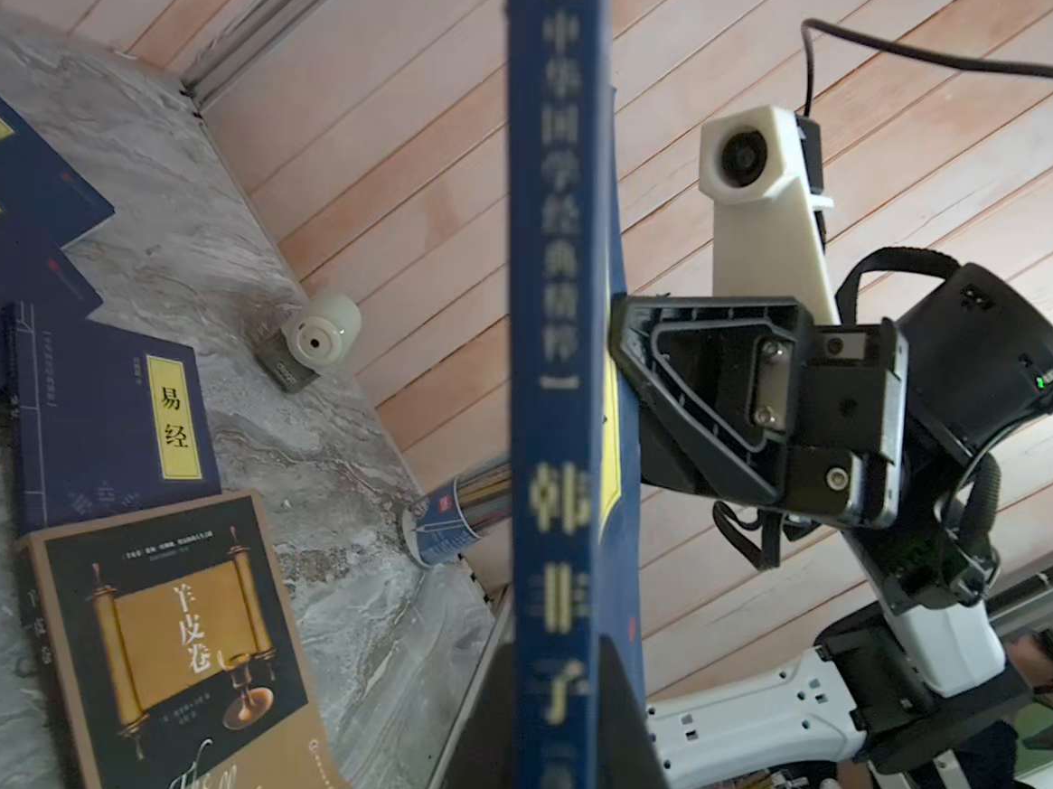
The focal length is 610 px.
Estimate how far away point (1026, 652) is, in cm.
68.2
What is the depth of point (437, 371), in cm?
77.8
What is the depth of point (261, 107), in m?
0.77
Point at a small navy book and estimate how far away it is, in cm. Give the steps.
Position in the image: (114, 447)
Endpoints: (16, 419), (199, 382)
Apparent size = √((199 - 16)² + (419 - 382)²) = 187 px
Actual size ≈ 12.6 cm
Distance from the camera = focal length · actual size / apparent size = 610 · 12.6 / 187 = 41.1 cm
